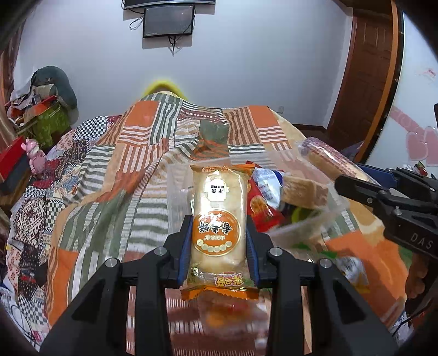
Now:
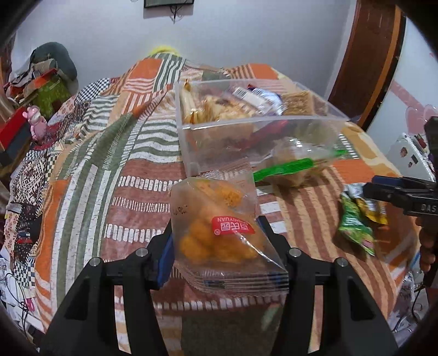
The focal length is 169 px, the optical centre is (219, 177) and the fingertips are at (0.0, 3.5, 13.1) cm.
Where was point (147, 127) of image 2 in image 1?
[142, 208]
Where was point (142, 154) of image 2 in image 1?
[139, 247]
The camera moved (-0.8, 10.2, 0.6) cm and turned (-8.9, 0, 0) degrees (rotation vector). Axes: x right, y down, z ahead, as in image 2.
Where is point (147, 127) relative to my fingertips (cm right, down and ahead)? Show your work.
In image 1: (142, 208)
Lens distortion: too large to triangulate
Estimated depth ≈ 27.4 cm
Right of the camera ≈ -12.9 cm
Down from the camera ≈ -8.9 cm
From the fingertips = (right, down, depth) - fingertips = (-12.9, -8.9, 27.4) - (0.0, 3.5, 13.1) = (-12.9, -12.4, 14.3) cm
Between the fingers? no
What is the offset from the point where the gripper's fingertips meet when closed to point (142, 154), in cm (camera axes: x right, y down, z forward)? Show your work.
In image 1: (139, 247)
Lens distortion: too large to triangulate
Estimated depth ≈ 22.5 cm
Right of the camera ≈ -11.2 cm
Down from the camera ≈ -3.2 cm
From the fingertips = (right, down, depth) - fingertips = (-11.2, -3.2, 22.5) - (0.0, 3.5, 13.1) = (-11.2, -6.7, 9.4) cm
Between the fingers? no
